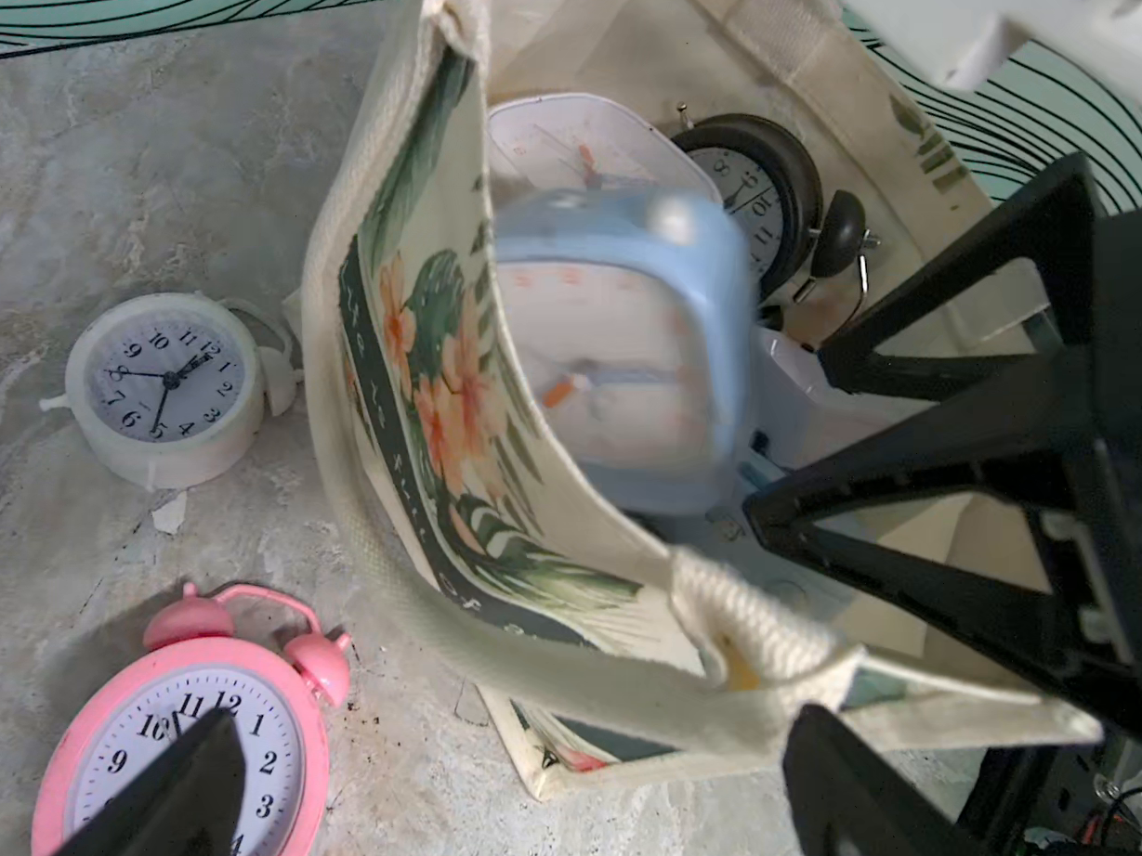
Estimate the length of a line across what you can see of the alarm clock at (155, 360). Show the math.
Real span: about 9.4 cm
Opposite edges: (104, 314), (248, 445)
Span in the image = sqrt((248 - 104)^2 + (445 - 314)^2) = 195 px
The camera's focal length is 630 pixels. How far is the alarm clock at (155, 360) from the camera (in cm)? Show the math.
Distance from the camera = focal length * real span / span in the image = 630 * 9.4 / 195 = 30.4 cm
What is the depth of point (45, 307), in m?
0.342
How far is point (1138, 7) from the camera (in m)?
0.091
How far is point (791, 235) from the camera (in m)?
0.260
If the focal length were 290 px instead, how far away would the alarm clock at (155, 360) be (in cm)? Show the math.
Distance from the camera = focal length * real span / span in the image = 290 * 9.4 / 195 = 14.0 cm
